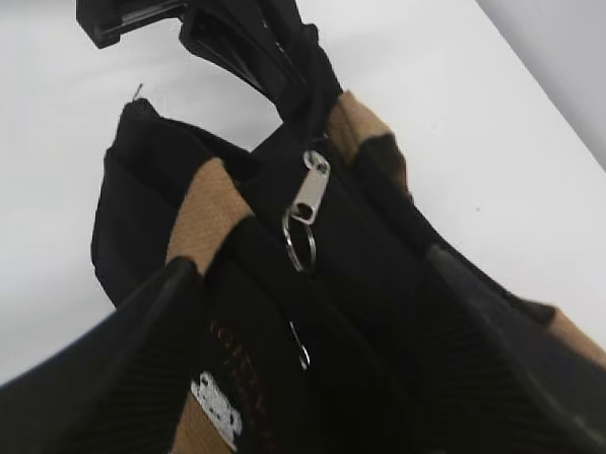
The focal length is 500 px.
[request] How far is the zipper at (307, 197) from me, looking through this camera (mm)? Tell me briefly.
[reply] Approximately 185 mm.
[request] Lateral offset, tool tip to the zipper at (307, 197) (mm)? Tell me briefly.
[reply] 1 mm left.
